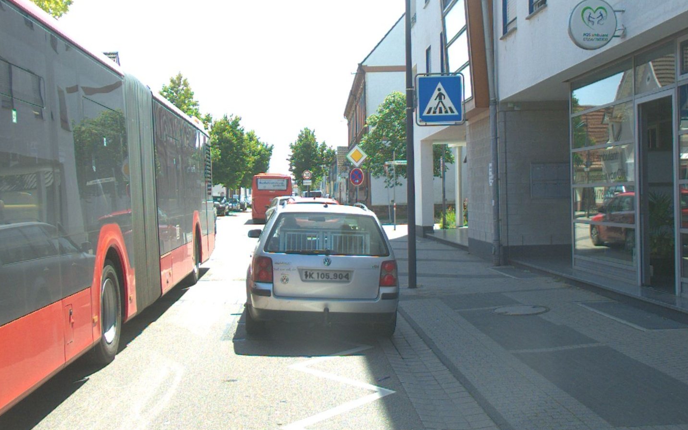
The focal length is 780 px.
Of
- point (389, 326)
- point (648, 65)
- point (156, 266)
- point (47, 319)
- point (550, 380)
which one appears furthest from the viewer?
point (648, 65)

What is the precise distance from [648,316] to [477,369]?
3.11 metres

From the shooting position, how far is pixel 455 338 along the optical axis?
339 inches

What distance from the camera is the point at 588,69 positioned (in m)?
11.9

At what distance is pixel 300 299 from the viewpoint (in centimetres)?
799

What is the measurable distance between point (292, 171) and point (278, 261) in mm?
43339

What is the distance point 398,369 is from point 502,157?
29.3 ft

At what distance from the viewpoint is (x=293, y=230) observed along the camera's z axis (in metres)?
8.36

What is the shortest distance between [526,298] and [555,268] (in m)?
2.28

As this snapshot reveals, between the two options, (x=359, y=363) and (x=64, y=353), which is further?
(x=359, y=363)

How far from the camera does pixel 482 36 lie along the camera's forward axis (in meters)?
16.0

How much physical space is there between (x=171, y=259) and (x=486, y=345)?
15.4 feet

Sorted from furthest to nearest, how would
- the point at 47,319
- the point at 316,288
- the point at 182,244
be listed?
the point at 182,244, the point at 316,288, the point at 47,319

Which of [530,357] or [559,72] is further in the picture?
[559,72]

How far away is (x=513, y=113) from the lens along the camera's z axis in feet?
52.1

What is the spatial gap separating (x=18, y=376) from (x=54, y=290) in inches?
33.4

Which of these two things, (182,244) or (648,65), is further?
(182,244)

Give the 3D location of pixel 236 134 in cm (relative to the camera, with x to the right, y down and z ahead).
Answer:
(-1017, -722, 7327)

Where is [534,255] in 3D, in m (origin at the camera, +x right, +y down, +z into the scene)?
(3.88, 0.78, 15.98)

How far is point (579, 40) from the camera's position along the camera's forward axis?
9697mm

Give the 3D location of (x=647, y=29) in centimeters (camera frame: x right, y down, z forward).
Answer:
(354, -207, 916)

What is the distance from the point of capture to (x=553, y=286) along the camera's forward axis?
12181 mm

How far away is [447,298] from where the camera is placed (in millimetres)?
11976
